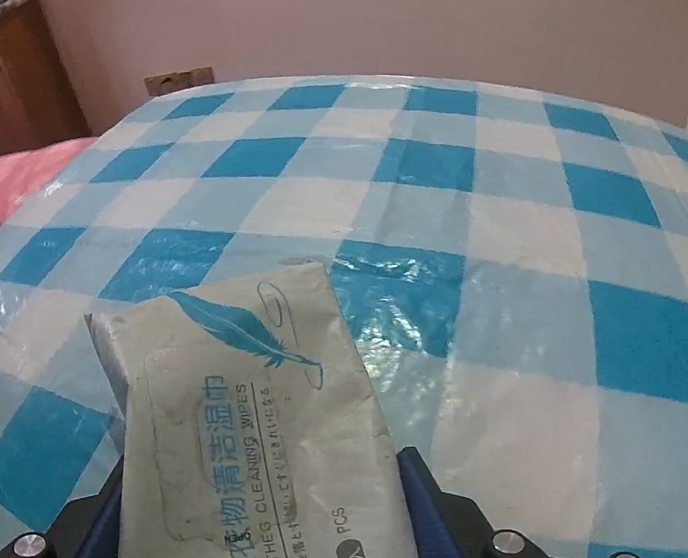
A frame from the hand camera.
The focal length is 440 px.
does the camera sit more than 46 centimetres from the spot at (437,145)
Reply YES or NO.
NO
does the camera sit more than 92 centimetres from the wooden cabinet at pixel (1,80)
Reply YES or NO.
YES
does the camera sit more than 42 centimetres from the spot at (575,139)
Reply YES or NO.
NO
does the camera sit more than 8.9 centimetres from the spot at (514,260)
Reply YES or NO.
YES
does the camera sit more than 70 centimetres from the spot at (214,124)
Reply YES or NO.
NO
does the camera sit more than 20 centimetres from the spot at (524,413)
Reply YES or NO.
NO
